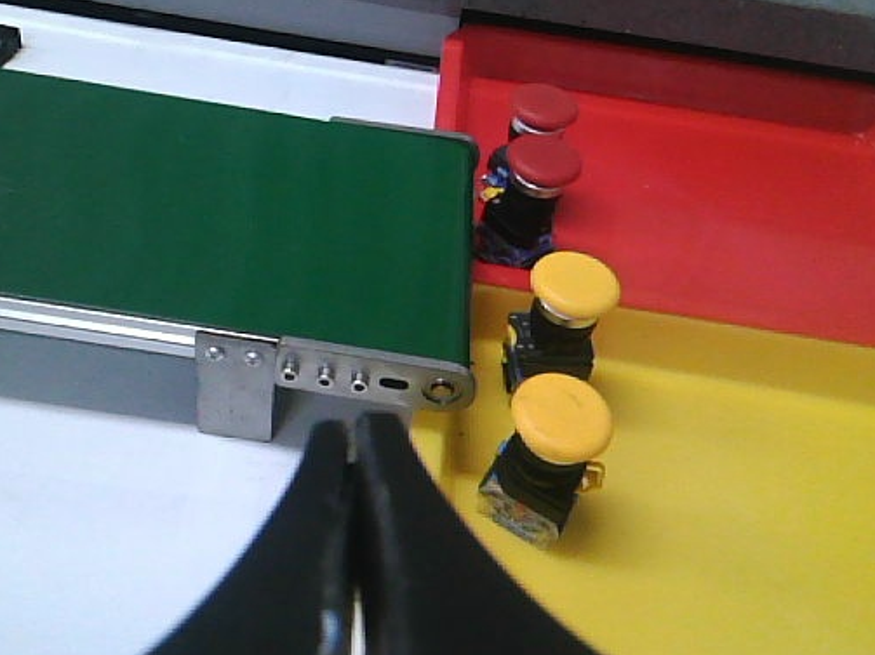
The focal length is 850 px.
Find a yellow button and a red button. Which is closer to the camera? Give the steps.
Yellow button: at (562, 419), depth: about 31.8 cm
Red button: at (543, 106), depth: about 46.0 cm
Compare the depths: 31.8 < 46.0
Answer: yellow button
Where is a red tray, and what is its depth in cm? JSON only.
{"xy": [741, 193], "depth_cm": 54.5}
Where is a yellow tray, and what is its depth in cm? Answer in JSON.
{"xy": [741, 549], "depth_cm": 36.7}
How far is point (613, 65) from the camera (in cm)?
59.4
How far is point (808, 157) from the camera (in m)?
0.580
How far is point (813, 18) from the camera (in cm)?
54.3
